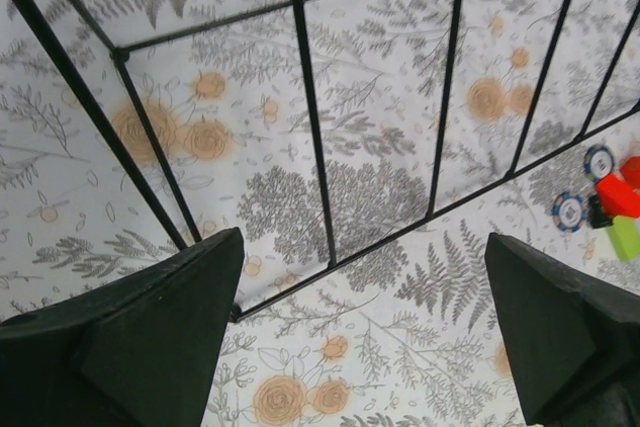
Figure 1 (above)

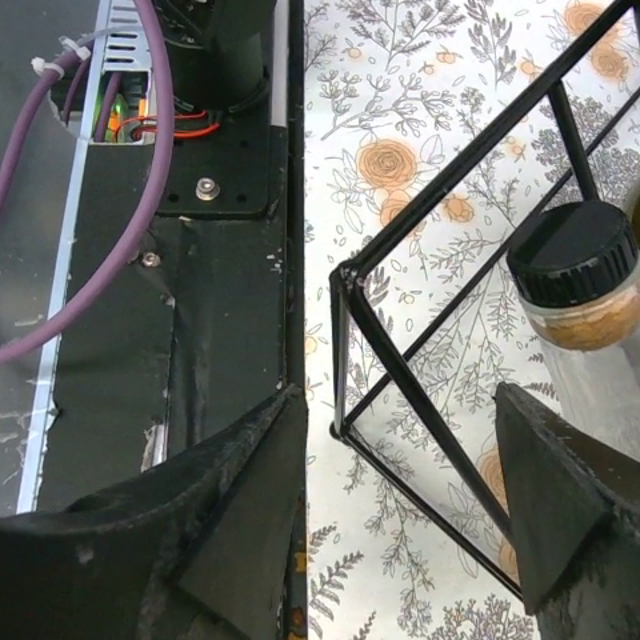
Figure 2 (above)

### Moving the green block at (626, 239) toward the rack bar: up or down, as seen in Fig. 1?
Up.

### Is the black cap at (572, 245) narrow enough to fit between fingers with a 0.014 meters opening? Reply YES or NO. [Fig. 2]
NO.

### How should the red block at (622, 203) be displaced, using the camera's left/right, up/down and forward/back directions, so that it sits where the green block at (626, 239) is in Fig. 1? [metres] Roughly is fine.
0.01 meters right, 0.04 meters down, 0.02 meters forward.

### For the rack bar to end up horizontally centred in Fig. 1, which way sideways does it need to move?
Left.

